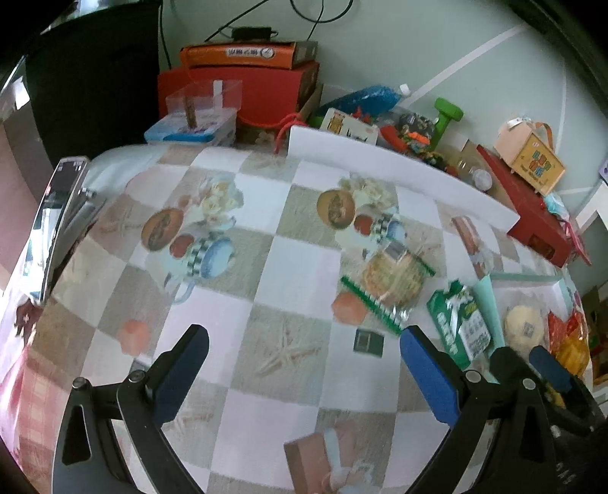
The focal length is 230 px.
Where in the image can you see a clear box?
(205, 99)

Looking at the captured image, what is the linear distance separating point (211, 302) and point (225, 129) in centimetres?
30.7

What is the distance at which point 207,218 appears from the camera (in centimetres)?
20.6

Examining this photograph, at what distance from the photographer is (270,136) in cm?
40.0

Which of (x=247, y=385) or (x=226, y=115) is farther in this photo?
(x=226, y=115)

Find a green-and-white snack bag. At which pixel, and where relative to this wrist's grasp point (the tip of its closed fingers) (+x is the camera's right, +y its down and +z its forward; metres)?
[458,321], offset (0.132, 0.016, 0.032)

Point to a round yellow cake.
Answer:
(524, 323)

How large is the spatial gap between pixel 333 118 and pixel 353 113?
0.12 m

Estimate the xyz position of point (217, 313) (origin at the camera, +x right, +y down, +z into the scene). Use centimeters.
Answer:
(-6.4, 3.9, 16.3)

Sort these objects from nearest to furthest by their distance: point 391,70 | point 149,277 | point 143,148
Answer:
1. point 149,277
2. point 143,148
3. point 391,70

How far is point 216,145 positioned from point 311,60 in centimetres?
30.7

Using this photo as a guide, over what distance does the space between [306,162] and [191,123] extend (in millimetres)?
205

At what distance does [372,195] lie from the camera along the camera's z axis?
0.25 meters

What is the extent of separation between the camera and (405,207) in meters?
0.25

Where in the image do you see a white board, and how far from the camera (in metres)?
(399, 171), 0.280 metres

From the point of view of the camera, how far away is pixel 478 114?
1.244ft

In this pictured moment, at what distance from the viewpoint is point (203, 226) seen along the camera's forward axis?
201 mm

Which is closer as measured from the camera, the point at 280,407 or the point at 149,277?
the point at 280,407

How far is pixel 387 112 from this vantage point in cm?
42.5

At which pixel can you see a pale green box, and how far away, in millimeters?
(488, 300), 182 millimeters

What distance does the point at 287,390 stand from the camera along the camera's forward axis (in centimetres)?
14.2

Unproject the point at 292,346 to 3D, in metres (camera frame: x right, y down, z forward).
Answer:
(-0.008, 0.061, 0.160)
